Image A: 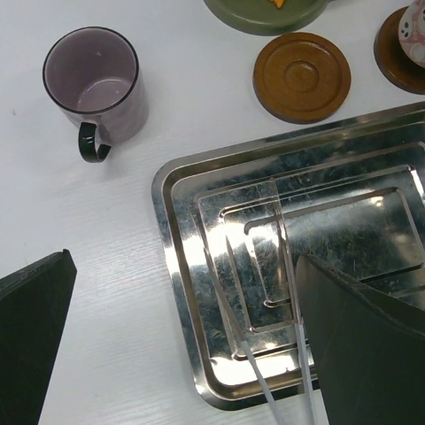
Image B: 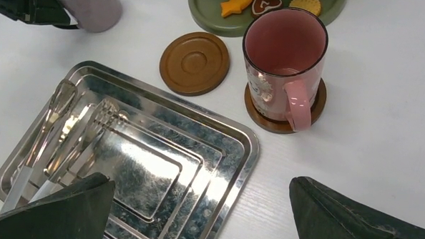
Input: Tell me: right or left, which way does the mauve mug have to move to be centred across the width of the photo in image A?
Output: right
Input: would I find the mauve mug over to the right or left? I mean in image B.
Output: right
